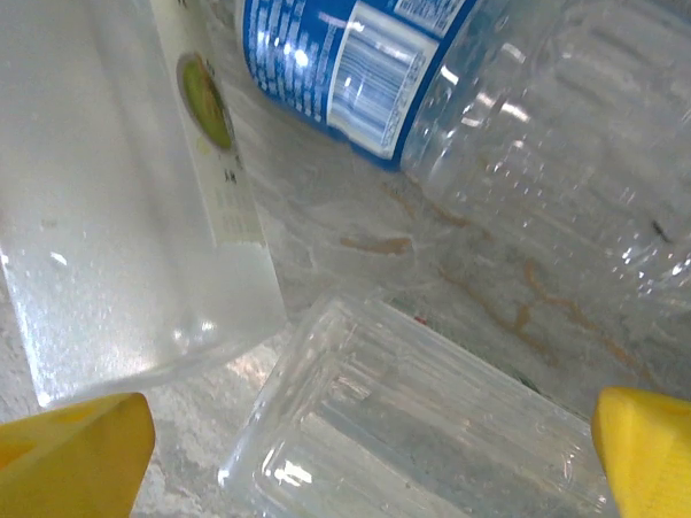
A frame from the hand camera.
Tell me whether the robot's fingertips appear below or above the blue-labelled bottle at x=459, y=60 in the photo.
below

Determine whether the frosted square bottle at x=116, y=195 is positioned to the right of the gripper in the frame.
no

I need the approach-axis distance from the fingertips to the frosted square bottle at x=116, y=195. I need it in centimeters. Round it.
3

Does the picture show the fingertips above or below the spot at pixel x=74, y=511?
above

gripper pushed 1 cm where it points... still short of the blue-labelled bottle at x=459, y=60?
yes

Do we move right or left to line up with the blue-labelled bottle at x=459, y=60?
right

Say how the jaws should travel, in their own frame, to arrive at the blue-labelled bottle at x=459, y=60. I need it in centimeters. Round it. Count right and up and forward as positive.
[2, 7, 2]

